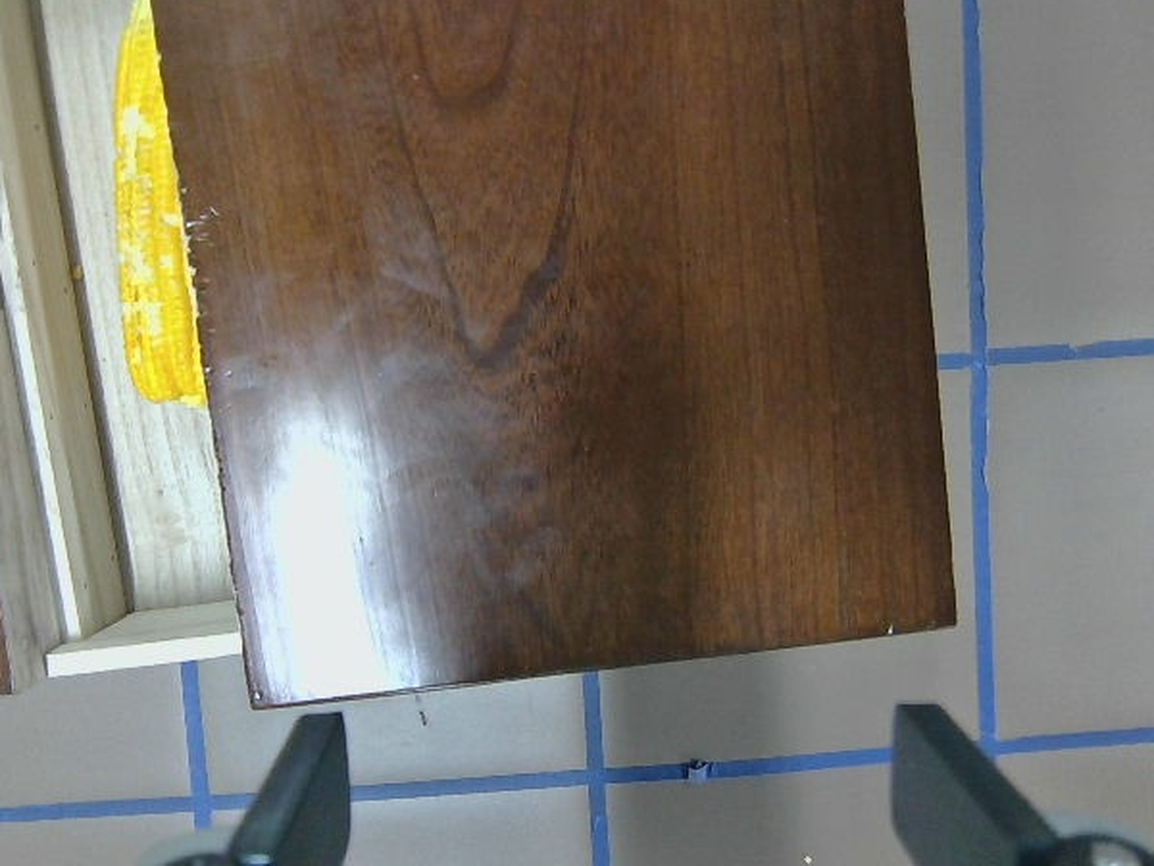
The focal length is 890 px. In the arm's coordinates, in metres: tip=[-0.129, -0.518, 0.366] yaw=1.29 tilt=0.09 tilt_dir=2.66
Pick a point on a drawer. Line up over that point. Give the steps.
Drawer: at (87, 482)
Going straight down, the gripper lands at: (574, 554)
Offset right in the picture ≈ -0.213 m
Offset up in the picture ≈ 0.023 m
Picture right, in the arm's axes = (cos(yaw), sin(yaw)) = (cos(1.29), sin(1.29)) = (0.277, 0.961)
Picture up, in the arm's axes = (-sin(yaw), cos(yaw)) = (-0.961, 0.277)
Move = offset right * picture right + offset up * picture up = -0.213 * (0.277, 0.961) + 0.023 * (-0.961, 0.277) = (-0.081, -0.198) m
Target = tip + move = (-0.129, -0.518) + (-0.081, -0.198) = (-0.210, -0.716) m
Length of the move = sqrt((-0.081)^2 + (-0.198)^2) = 0.214 m
Lined up before moving (within 0.02 m)? 0.214 >= 0.02, so no
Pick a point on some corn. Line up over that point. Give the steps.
Corn: at (156, 278)
Going straight down, the gripper lands at: (574, 554)
Offset right in the picture ≈ -0.166 m
Offset up in the picture ≈ 0.108 m
Picture right, in the arm's axes = (cos(yaw), sin(yaw)) = (cos(1.29), sin(1.29)) = (0.277, 0.961)
Picture up, in the arm's axes = (-sin(yaw), cos(yaw)) = (-0.961, 0.277)
Move = offset right * picture right + offset up * picture up = -0.166 * (0.277, 0.961) + 0.108 * (-0.961, 0.277) = (-0.150, -0.130) m
Target = tip + move = (-0.129, -0.518) + (-0.150, -0.130) = (-0.279, -0.648) m
Length of the move = sqrt((-0.150)^2 + (-0.130)^2) = 0.198 m
Lined up before moving (within 0.02 m)? 0.198 >= 0.02, so no
